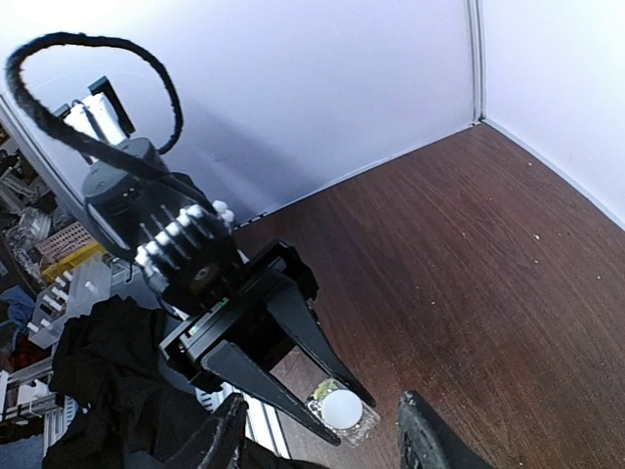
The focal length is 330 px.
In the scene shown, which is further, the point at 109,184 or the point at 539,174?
the point at 539,174

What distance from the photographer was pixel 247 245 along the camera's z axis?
2.285 feet

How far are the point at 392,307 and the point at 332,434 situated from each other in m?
0.39

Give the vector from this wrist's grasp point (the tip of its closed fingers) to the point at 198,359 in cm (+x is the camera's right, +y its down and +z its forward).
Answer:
(-6.4, 1.2, 6.6)

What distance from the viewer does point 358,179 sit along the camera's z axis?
0.74 meters

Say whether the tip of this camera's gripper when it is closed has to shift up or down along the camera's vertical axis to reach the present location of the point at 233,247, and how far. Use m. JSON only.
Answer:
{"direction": "up", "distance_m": 0.048}

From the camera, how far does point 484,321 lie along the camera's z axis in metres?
0.45

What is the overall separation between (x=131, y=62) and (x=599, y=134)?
35.08 inches

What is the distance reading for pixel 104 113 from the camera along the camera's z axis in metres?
0.33

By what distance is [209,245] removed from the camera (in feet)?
0.36

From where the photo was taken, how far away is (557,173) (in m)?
0.59

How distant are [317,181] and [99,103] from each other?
52.8cm

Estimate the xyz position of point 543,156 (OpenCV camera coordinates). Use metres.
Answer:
(0.525, -0.175, 0.632)

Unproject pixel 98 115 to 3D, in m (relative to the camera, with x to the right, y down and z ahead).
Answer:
(-0.263, -0.140, 0.321)

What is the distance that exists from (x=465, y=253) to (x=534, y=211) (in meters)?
0.18

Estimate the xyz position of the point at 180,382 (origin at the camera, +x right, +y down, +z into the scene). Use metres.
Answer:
(-0.241, 0.263, 0.508)

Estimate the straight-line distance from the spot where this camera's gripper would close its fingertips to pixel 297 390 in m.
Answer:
0.41

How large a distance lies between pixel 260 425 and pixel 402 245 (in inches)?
15.27

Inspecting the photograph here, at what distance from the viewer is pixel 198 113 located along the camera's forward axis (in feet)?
1.97

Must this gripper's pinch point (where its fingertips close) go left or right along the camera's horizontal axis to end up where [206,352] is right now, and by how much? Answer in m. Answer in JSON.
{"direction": "left", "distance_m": 0.060}

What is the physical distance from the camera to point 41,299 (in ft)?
2.28

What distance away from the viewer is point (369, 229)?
63.4cm

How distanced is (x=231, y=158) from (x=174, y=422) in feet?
1.72

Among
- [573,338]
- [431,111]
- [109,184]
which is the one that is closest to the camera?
[109,184]

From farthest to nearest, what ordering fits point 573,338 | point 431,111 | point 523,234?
point 431,111, point 523,234, point 573,338

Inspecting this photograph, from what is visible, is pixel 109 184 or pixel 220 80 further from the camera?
pixel 220 80

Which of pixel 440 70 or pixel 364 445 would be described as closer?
pixel 364 445
